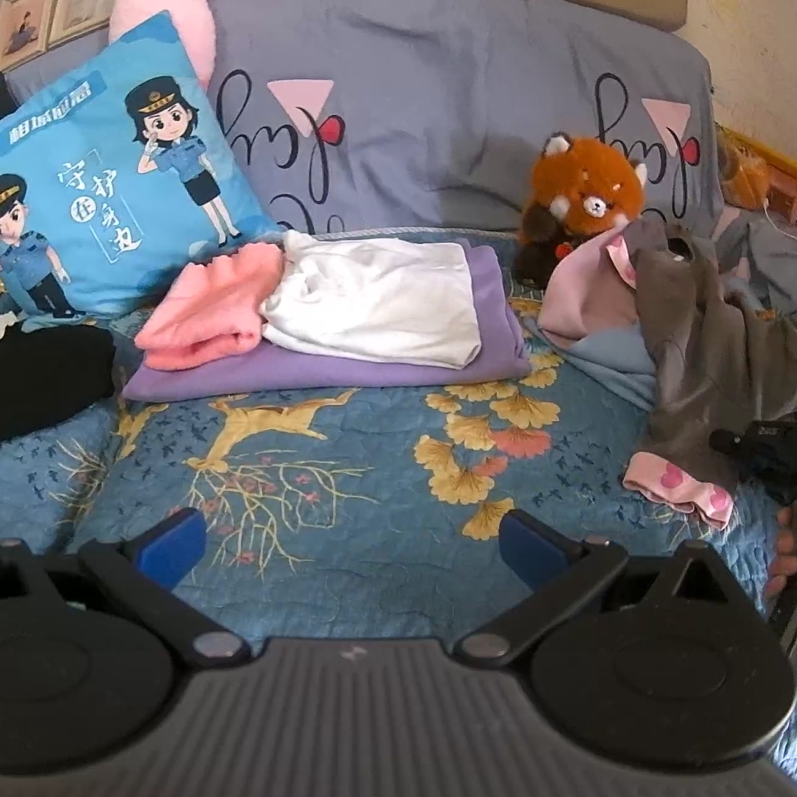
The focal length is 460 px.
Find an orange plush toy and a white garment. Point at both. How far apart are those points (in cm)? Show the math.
Orange plush toy: pixel (587, 191), depth ≈ 44.1 cm
White garment: pixel (379, 299), depth ≈ 42.5 cm
Gap across the image ≈ 29.1 cm
Depth gap = 44.1 - 42.5 = 1.6 cm
Distance = sqrt(gap across the image^2 + depth gap^2) = sqrt(29.1^2 + 1.6^2) = 29.1 cm
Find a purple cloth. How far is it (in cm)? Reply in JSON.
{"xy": [267, 366], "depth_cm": 41.2}
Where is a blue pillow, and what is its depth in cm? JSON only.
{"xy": [113, 180], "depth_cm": 47.5}
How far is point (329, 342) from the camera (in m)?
0.399
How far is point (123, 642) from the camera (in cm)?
5.6
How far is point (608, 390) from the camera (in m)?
0.403
